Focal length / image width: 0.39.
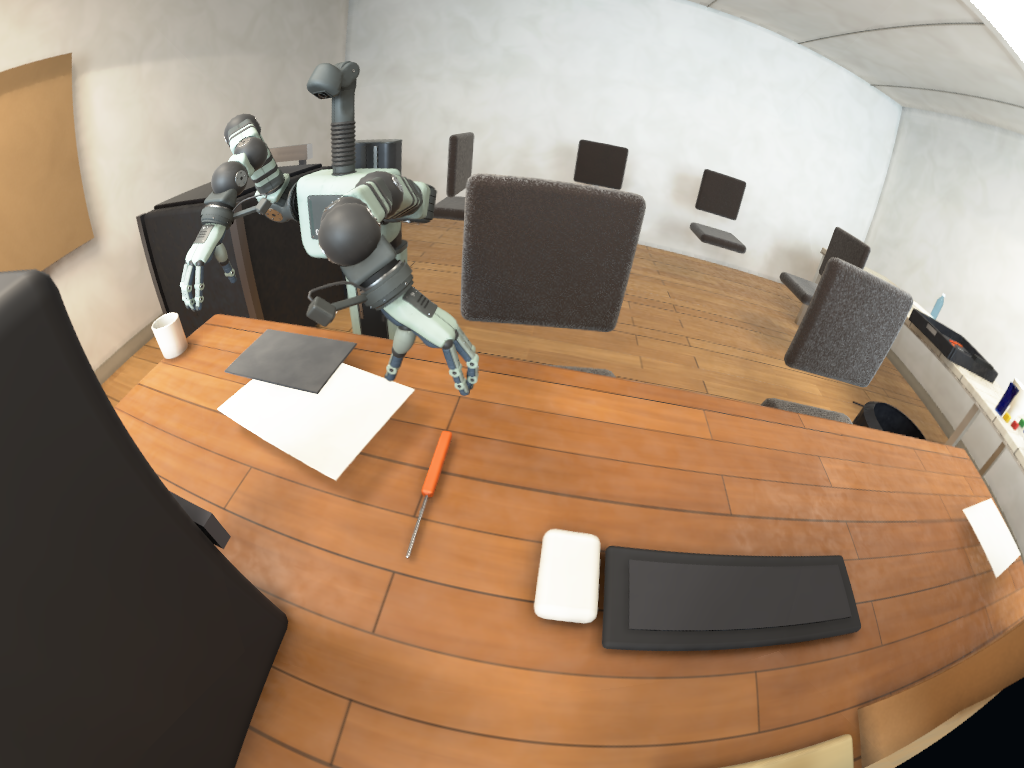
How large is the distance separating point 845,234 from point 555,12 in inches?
136.10

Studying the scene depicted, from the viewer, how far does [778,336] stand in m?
2.906

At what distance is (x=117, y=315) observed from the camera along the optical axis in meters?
1.674

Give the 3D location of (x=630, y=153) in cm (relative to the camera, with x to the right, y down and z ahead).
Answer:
(128.3, -249.6, 364.4)

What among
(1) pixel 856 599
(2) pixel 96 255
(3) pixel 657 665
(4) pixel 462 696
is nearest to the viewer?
(4) pixel 462 696

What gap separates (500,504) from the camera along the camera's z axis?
0.561 meters

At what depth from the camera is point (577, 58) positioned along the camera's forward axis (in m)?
3.076

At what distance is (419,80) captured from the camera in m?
3.407

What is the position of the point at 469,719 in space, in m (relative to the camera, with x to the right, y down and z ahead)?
(-0.047, 0.368, 0.322)

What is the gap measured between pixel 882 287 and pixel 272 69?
449.4cm

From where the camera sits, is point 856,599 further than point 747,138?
No

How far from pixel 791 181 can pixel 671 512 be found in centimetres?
483.4

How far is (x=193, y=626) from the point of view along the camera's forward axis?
21.1cm

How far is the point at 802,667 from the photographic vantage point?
349 millimetres

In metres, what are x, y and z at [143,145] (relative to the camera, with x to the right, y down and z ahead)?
(-2.463, -1.594, 1.451)

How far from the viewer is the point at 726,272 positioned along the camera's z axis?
401.6cm

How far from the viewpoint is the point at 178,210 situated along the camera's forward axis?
1337 millimetres

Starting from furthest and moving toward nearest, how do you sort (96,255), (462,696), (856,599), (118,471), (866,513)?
1. (96,255)
2. (866,513)
3. (856,599)
4. (462,696)
5. (118,471)

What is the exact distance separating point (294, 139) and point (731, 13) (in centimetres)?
474.3

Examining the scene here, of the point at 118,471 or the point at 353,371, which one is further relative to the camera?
the point at 353,371

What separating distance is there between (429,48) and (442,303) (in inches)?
125.54

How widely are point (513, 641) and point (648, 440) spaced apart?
43.3 centimetres
